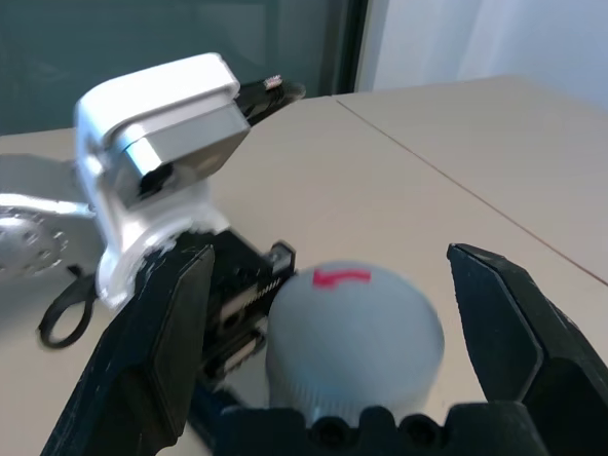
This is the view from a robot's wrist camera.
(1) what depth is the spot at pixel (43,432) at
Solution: ~27.7 centimeters
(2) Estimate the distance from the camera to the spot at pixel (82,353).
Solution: ~32.9 centimeters
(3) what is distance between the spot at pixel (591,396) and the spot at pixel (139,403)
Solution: ~8.1 centimeters
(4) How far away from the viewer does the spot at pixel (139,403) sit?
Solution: ~7.3 centimeters
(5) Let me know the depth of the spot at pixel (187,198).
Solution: ~16.6 centimeters
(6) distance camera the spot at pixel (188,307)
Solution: ~9.7 centimeters
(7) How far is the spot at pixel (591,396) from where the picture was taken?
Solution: ~7.0 centimeters
